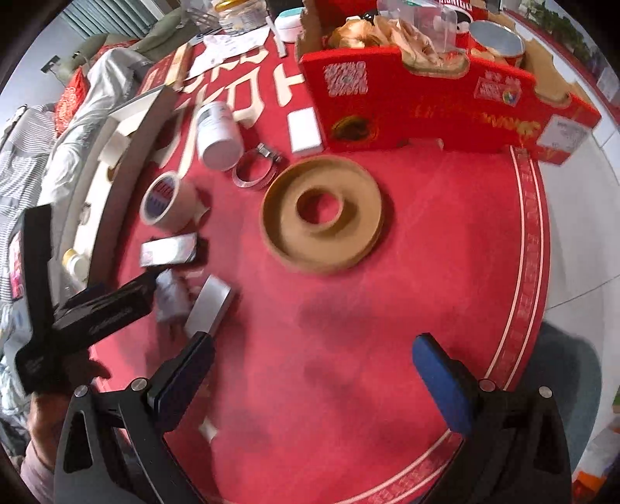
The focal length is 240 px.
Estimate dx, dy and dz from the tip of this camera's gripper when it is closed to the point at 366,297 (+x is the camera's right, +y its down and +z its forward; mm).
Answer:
(32, -16, 15)

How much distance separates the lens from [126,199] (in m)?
0.211

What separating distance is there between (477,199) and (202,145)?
0.216 m

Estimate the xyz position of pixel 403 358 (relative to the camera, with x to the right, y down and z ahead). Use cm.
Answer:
(5.6, 5.7, 13.1)

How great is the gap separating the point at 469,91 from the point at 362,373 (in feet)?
0.609

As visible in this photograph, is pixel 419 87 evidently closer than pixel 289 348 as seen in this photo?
Yes

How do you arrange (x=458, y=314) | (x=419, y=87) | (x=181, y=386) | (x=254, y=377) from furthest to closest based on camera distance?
(x=254, y=377) → (x=458, y=314) → (x=419, y=87) → (x=181, y=386)

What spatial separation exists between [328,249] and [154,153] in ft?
0.886

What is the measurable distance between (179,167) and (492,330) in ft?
1.033

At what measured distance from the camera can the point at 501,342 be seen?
116 mm

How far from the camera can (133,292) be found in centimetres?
12.7

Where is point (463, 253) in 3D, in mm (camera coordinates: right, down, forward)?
(99, -8, 135)

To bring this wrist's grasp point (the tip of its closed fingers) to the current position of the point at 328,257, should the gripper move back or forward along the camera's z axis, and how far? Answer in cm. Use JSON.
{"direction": "forward", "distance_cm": 2.2}

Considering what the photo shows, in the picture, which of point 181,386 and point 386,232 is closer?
point 181,386

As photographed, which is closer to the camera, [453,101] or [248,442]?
[453,101]

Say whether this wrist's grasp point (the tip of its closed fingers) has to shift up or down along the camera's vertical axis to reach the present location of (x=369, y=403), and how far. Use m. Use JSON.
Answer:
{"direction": "down", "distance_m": 0.051}

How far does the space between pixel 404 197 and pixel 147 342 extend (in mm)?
253

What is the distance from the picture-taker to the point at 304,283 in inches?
6.12

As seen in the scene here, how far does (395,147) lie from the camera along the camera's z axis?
15.8 centimetres

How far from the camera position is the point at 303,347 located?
147 mm

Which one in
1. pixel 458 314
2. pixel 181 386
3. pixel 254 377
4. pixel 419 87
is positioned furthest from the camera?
pixel 254 377

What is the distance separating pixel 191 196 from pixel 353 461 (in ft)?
0.802

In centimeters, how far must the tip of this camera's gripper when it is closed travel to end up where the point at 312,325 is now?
2.0

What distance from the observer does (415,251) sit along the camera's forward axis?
143 mm

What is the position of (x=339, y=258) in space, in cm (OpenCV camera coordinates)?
(1.7, -0.4, 14.9)

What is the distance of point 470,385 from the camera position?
0.063 meters

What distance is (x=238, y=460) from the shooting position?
0.138 metres
